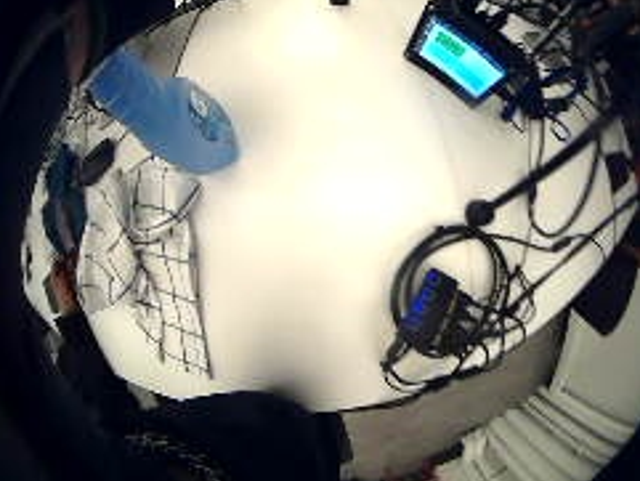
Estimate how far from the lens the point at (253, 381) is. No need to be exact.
26cm.
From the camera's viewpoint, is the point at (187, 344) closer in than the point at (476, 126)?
Nope.
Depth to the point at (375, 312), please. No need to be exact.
22cm.
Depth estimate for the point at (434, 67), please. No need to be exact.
17cm.
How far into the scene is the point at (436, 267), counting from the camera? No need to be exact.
21cm.
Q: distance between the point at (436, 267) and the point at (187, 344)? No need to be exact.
37cm.
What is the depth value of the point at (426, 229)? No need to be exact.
20cm.
